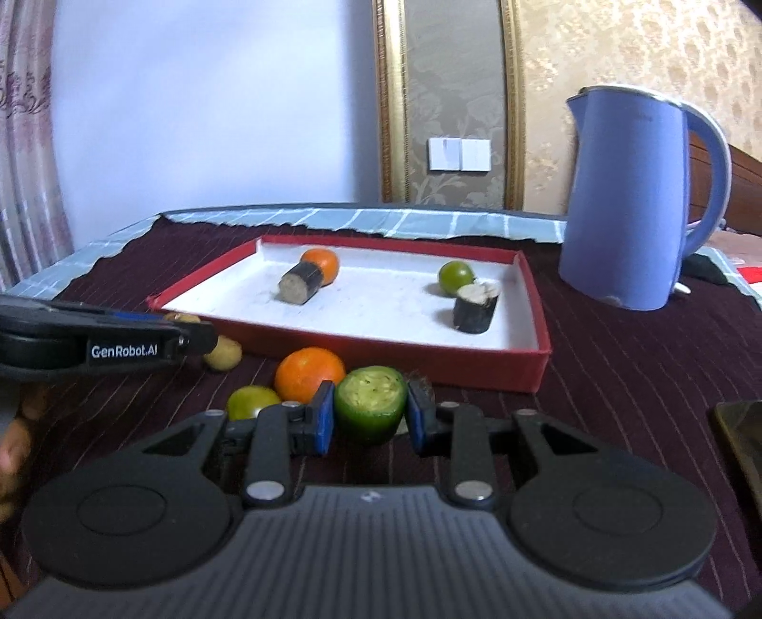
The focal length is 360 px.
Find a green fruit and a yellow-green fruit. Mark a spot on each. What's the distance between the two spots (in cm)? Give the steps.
Green fruit: pixel (369, 400), depth ≈ 12.8 cm
Yellow-green fruit: pixel (226, 355), depth ≈ 24.4 cm
Difference in the image plane ≈ 10.4 cm
Depth difference = 24.4 - 12.8 = 11.6 cm
Distance = sqrt(difference in the image plane^2 + depth difference^2) = sqrt(10.4^2 + 11.6^2) = 15.6 cm
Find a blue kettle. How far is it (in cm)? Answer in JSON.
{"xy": [628, 239], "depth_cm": 28.6}
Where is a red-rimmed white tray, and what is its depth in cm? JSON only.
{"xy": [385, 312], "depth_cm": 31.7}
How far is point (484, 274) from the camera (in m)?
0.372
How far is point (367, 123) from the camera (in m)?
0.947
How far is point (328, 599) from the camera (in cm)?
3.4
